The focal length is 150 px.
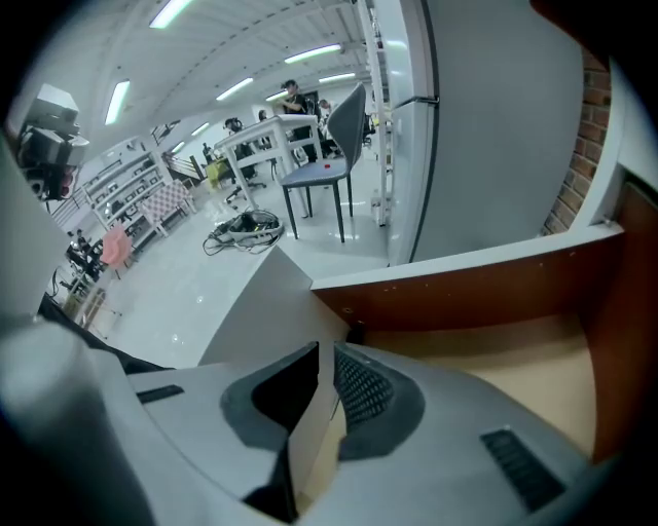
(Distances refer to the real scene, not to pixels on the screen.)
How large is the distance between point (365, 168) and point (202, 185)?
13.457 ft

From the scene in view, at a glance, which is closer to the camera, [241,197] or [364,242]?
[364,242]

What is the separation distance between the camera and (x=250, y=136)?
823 mm

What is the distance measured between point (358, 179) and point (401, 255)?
5.176 feet

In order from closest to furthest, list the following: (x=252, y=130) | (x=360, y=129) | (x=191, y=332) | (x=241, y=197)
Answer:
(x=360, y=129) → (x=191, y=332) → (x=252, y=130) → (x=241, y=197)

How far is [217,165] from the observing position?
101.84 inches

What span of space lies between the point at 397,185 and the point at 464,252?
13.98 inches

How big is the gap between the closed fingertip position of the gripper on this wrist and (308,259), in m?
0.832

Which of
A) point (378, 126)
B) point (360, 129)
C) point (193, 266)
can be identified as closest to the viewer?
point (360, 129)

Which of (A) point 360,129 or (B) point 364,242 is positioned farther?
(B) point 364,242

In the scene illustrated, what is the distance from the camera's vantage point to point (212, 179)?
2840 millimetres

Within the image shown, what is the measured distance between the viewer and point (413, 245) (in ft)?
1.570

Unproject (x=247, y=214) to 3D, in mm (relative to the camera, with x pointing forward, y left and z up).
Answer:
(1246, 703, 450)

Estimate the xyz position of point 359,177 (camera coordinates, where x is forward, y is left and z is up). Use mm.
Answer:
(1779, -406, 1109)

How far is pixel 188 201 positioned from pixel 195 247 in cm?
166.7

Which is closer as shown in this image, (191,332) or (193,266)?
(191,332)

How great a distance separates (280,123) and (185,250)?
1.607m

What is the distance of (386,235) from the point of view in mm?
952

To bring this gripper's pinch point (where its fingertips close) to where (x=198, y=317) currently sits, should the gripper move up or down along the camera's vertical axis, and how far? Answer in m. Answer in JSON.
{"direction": "down", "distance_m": 0.271}

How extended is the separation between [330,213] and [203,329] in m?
1.213

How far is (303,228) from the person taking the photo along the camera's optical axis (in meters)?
1.161

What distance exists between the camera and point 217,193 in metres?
2.814

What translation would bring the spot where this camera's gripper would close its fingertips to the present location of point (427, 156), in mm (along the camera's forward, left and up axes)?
(175, -240, 307)

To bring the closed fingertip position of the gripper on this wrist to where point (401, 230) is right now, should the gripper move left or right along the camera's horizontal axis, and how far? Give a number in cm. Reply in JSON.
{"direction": "right", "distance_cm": 26.4}

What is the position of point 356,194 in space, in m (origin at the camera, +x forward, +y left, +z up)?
(1.426, -0.285, 0.690)

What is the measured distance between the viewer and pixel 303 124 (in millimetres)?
991

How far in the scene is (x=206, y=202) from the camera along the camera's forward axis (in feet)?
8.321
